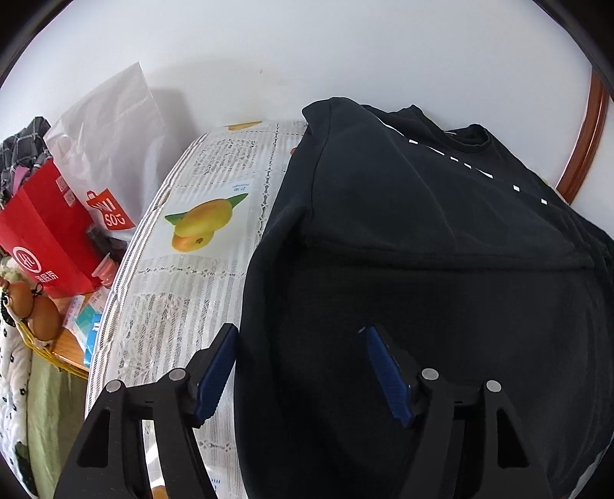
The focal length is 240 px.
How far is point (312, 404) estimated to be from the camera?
11.5cm

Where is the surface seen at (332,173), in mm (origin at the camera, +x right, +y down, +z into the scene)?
(27, -85, 205)

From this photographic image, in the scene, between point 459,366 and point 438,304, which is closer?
point 459,366

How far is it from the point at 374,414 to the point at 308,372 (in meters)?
0.046

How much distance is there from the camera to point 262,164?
0.873 feet

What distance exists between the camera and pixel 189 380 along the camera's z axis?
7.1 cm

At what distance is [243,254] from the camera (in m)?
0.188

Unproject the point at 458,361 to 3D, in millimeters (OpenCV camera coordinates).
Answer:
(104, 64, 125)

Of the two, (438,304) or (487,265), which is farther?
(487,265)

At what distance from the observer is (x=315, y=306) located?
0.493ft

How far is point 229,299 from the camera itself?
0.540 feet

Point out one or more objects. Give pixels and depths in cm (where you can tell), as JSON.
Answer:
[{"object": "tabletop", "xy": [200, 268], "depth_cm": 17.9}, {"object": "red bag", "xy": [50, 234]}, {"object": "black sweatshirt", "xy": [422, 238], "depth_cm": 18.8}]

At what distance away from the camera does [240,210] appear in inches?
8.57

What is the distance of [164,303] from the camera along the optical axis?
0.161 meters

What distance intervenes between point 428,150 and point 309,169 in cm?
20.4

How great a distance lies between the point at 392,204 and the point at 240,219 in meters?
0.140

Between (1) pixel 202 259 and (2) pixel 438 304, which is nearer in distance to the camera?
(2) pixel 438 304
